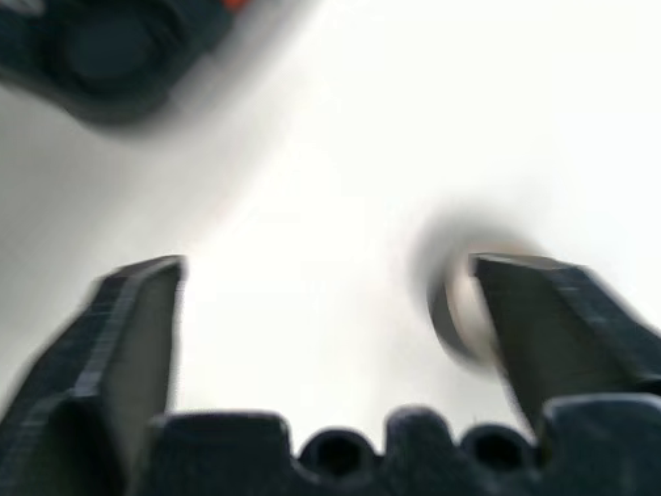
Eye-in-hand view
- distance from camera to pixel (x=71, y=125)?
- 201 mm
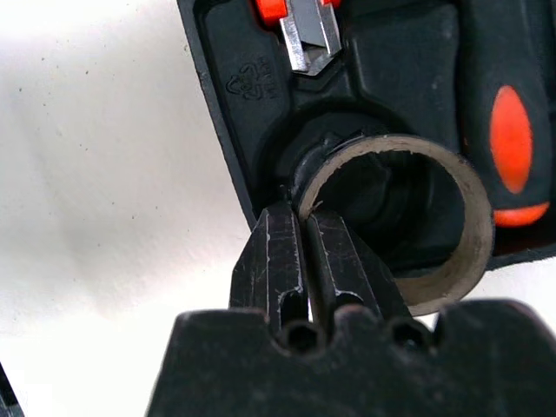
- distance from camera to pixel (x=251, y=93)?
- 107 mm
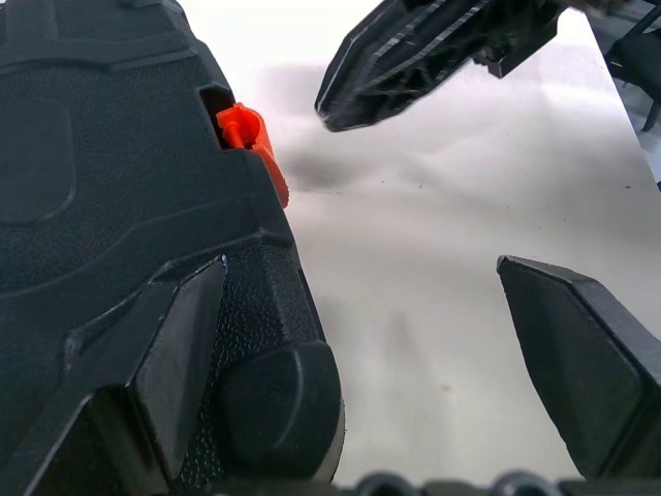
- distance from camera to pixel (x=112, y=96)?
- 140 mm
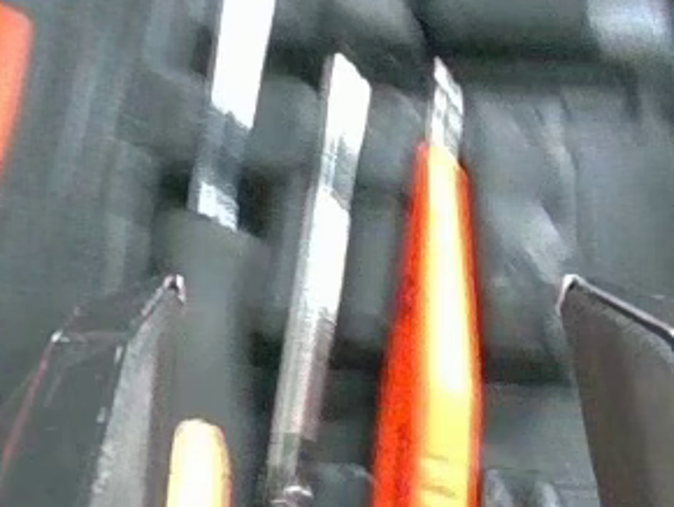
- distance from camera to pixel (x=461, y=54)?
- 191 mm
